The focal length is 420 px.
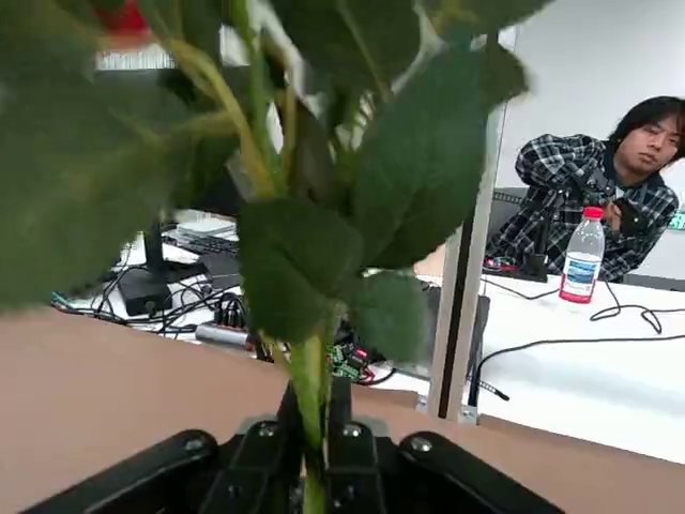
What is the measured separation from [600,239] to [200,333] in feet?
2.56

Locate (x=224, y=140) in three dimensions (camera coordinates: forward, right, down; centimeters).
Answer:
(9.5, -2.8, -2.8)

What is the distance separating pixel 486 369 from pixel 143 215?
0.65 m

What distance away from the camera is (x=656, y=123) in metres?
1.43

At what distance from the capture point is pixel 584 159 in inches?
63.03

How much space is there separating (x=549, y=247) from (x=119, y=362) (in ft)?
5.32

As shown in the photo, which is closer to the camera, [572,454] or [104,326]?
[572,454]

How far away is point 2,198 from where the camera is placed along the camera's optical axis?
76mm

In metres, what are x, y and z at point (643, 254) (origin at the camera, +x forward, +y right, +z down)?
(1.534, 1.116, -0.032)

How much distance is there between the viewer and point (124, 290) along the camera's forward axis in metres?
0.82

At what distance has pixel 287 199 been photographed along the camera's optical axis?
0.297 feet

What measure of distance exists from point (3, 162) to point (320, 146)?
0.06 metres

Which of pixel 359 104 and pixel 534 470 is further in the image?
pixel 534 470

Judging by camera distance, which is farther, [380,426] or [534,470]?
[380,426]

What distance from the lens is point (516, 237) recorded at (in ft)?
5.63

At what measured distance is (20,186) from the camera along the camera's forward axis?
77 mm

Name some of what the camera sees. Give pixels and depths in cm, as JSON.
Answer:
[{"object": "red flowers", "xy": [364, 182], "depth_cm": 9.3}]

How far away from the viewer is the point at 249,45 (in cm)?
9.2
